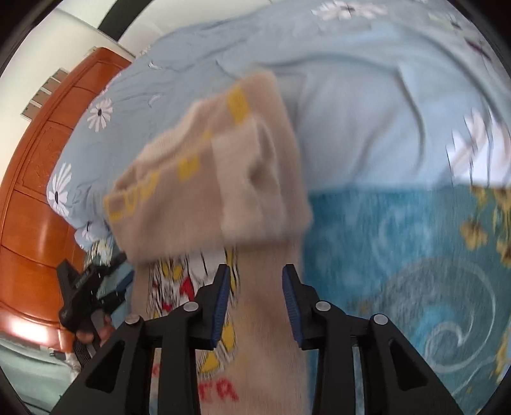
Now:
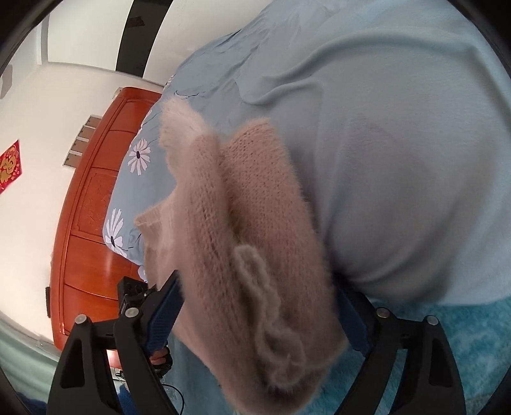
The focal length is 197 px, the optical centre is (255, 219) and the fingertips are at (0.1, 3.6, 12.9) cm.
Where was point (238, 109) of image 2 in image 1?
[222, 82]
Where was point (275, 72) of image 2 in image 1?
[266, 59]
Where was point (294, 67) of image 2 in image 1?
[285, 60]
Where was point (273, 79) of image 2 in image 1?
[264, 65]
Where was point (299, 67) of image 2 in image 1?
[289, 61]
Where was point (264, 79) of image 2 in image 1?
[255, 62]
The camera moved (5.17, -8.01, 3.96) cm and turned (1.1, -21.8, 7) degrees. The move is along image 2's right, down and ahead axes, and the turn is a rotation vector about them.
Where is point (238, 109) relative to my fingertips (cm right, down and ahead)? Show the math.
Same point in image 1: (222, 82)
Lens distortion: too large to triangulate
Depth by eye ≈ 26.4 cm
Right of the camera ≈ -2.6 cm
Down from the camera ≈ -16.7 cm
From the fingertips = (right, down, depth) − fingertips = (-2.6, -16.7, 26.4) − (0.1, 3.6, 12.9) = (-2.7, -20.3, 13.5) cm
Would the fingertips close on that exact spot? no
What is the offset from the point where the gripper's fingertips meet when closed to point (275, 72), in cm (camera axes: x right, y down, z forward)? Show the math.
Same point in image 1: (266, 59)
Lens distortion: too large to triangulate
Depth by eye ≈ 17.9 cm
Right of the camera ≈ 2.3 cm
Down from the camera ≈ -16.9 cm
From the fingertips = (right, down, depth) − fingertips = (2.3, -16.9, 17.9) − (0.1, 3.6, 12.9) = (2.2, -20.5, 5.0) cm
Would the fingertips close on that exact spot? no
